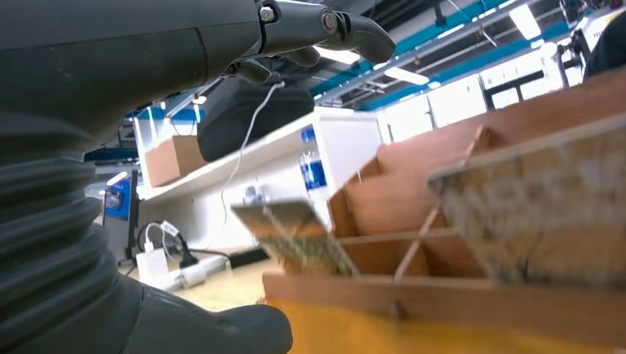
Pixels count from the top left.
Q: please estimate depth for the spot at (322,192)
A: 516mm from the camera.
